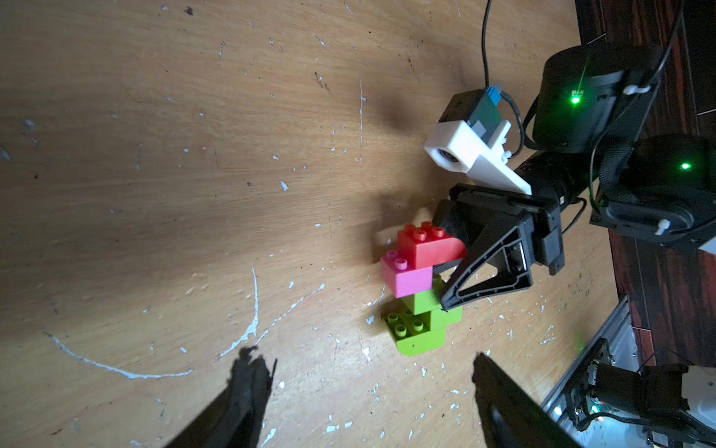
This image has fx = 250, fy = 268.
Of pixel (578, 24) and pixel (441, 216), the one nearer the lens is pixel (441, 216).
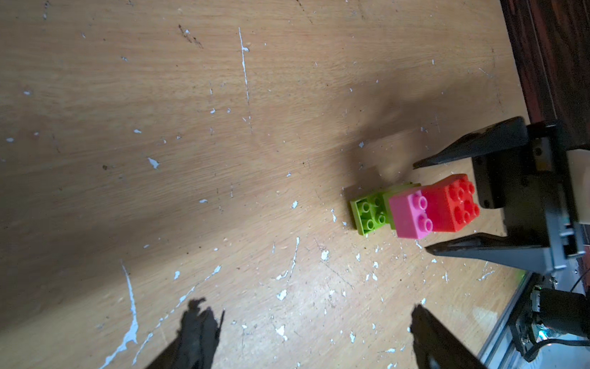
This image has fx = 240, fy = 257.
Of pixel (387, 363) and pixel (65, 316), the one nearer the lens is pixel (65, 316).
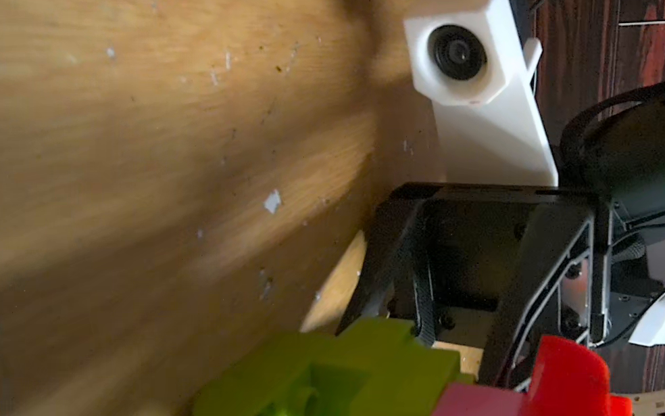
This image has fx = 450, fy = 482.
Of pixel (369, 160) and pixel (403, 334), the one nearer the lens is pixel (403, 334).
